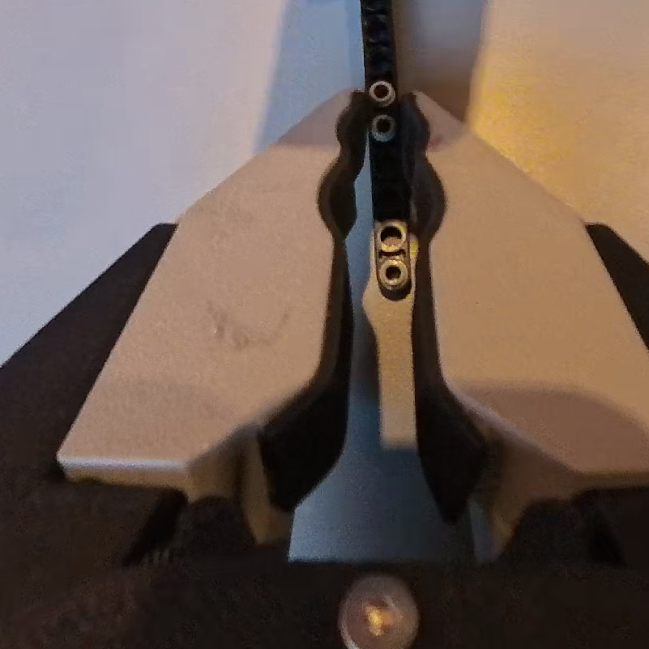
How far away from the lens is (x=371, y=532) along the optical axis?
149 mm

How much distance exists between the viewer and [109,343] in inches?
3.24

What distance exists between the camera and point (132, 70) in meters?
0.155

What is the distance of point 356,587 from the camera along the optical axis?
0.059 m

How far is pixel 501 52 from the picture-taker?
0.464ft
